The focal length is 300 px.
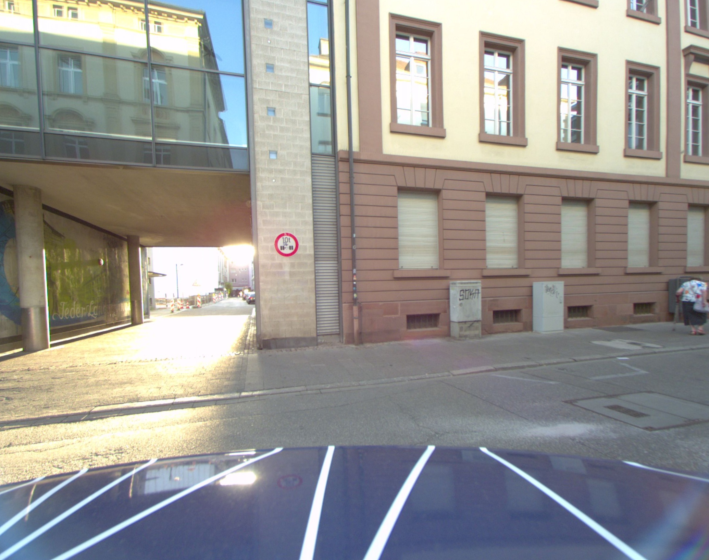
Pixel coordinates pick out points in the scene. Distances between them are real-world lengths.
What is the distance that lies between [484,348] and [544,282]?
3375mm

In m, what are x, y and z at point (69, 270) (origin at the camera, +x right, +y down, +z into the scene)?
(-9.84, -0.32, 9.46)

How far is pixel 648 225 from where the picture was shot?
431 inches

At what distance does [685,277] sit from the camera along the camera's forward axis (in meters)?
11.2

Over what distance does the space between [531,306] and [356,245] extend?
559 cm

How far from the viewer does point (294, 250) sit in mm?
6948

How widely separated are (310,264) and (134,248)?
1129 centimetres

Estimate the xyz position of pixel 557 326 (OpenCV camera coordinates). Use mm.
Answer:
(5727, 1349, 8844)

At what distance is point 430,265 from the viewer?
8.28 meters

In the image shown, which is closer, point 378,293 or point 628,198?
point 378,293

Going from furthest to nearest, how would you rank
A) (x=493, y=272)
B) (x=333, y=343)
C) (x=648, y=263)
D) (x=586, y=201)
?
(x=648, y=263) > (x=586, y=201) > (x=493, y=272) > (x=333, y=343)

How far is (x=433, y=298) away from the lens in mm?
8035

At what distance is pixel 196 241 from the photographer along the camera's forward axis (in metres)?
14.9

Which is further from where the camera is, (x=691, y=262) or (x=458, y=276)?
(x=691, y=262)

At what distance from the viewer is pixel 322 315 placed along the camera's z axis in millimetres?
7358

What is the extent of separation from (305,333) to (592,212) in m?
9.68

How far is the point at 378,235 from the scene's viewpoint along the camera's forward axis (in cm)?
756

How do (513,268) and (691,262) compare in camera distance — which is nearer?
(513,268)

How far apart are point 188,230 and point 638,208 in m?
16.6

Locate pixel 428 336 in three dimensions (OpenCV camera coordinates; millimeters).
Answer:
(1919, 1502, 7925)

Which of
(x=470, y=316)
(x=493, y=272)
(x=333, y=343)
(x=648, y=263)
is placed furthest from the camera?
(x=648, y=263)

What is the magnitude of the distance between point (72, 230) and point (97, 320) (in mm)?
3554

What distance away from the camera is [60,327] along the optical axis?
345 inches
